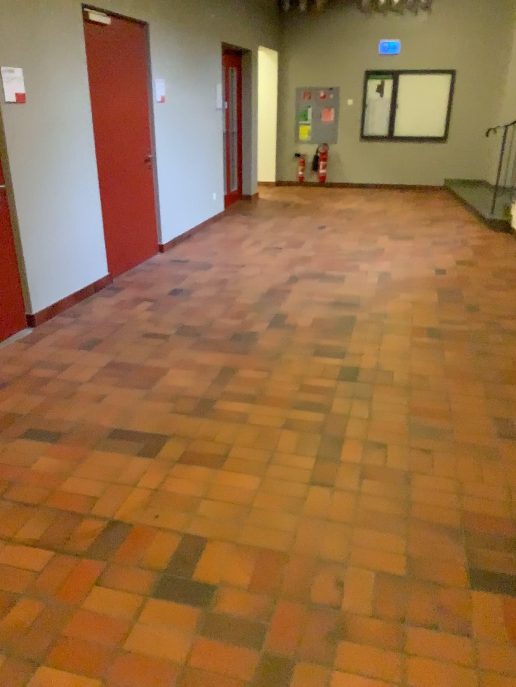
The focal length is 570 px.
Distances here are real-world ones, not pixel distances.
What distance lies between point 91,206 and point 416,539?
371cm

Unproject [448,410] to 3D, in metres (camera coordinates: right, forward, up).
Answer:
(1.01, 2.99, -0.39)

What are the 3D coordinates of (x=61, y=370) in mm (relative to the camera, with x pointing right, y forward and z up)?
(-1181, 3441, -208)

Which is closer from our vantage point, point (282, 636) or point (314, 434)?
point (282, 636)

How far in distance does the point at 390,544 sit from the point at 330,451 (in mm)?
629

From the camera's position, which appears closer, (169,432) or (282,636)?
(282,636)

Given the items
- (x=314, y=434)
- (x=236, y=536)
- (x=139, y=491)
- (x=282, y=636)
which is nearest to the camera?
(x=282, y=636)

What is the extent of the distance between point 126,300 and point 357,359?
2036 millimetres

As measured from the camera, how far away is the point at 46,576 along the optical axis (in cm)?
194

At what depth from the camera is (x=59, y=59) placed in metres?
4.07

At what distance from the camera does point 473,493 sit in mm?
2348

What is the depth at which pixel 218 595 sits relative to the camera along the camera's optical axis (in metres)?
1.87

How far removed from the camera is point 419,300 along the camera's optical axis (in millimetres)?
4648

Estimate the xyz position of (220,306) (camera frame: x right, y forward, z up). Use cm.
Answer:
(-29, 451, 24)

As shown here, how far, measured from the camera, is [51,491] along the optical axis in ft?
7.74

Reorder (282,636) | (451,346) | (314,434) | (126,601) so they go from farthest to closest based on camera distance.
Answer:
(451,346) > (314,434) > (126,601) > (282,636)

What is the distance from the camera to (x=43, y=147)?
3.98m

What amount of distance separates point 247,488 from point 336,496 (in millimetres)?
371

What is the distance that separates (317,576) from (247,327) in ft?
7.69

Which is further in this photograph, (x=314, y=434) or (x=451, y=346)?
(x=451, y=346)

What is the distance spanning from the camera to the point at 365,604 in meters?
1.84

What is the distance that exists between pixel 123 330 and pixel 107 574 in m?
2.32

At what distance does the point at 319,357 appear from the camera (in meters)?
3.62
